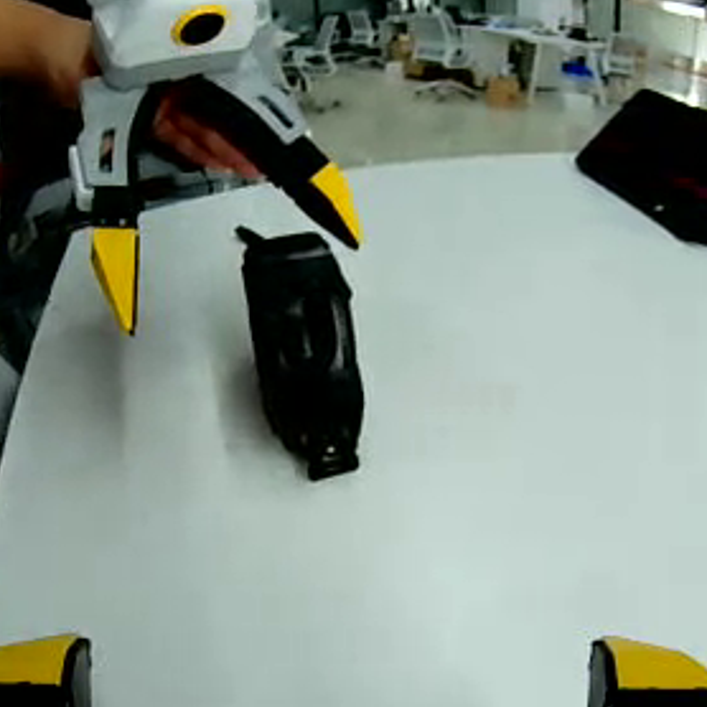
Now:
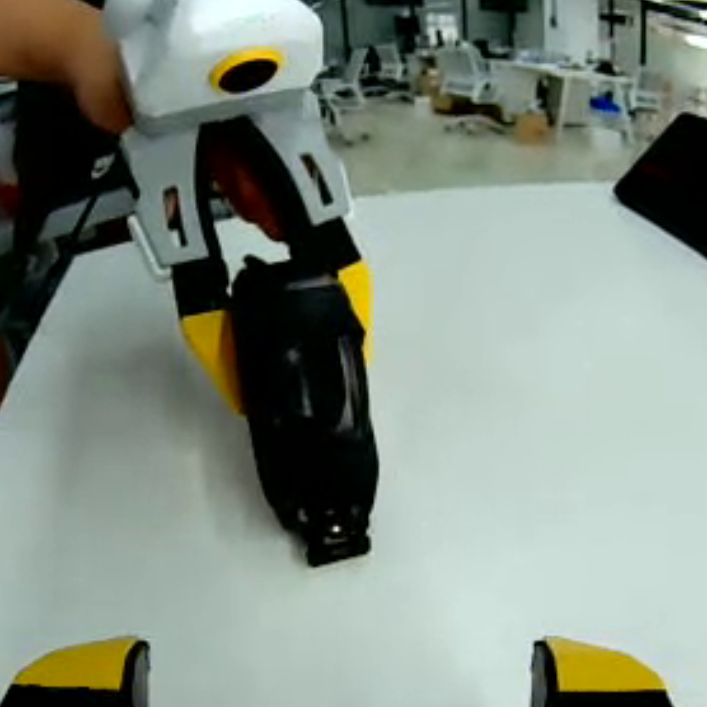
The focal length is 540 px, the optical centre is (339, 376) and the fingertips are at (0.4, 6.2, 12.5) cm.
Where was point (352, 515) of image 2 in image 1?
[343, 437]
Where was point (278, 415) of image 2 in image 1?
[283, 355]
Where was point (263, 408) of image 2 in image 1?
[268, 350]
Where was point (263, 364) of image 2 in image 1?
[268, 316]
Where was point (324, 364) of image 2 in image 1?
[320, 317]
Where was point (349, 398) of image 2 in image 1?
[340, 344]
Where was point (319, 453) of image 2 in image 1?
[316, 388]
